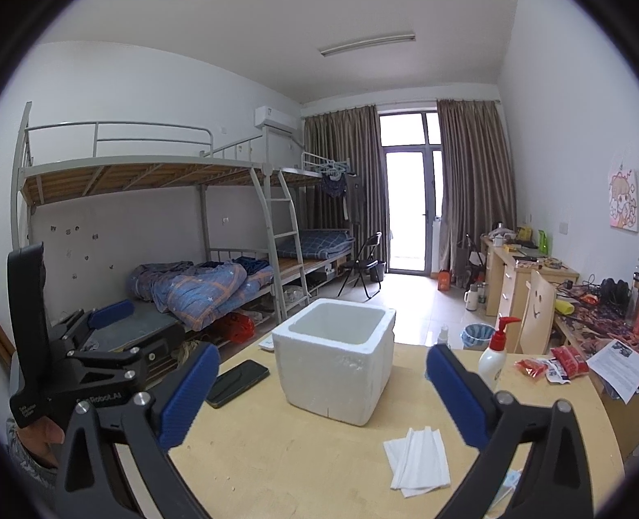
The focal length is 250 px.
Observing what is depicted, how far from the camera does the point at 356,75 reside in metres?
2.931

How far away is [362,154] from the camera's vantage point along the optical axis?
3.604 meters

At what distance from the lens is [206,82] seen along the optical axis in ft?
7.424

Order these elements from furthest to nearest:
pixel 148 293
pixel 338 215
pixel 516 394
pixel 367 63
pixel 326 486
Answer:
pixel 338 215 → pixel 367 63 → pixel 148 293 → pixel 516 394 → pixel 326 486

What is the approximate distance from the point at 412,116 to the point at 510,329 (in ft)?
11.041

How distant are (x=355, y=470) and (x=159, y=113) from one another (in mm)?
2950

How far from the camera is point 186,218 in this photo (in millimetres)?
2357

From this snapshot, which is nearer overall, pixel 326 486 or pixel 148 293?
pixel 326 486

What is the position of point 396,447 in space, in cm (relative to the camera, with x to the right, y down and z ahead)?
(11.9, 29.1, 29.5)

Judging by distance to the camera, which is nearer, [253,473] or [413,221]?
[253,473]

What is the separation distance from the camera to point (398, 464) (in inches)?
10.25

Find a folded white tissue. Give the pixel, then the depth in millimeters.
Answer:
[418,460], 256 millimeters

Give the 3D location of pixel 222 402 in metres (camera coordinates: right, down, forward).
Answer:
(-0.192, 0.277, 0.408)

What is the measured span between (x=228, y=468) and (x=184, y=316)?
126.9 centimetres

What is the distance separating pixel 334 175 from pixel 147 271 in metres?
2.340

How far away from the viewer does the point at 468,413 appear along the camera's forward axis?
6.3cm

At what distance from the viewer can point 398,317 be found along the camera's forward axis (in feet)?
7.725

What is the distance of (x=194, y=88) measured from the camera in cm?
214.4
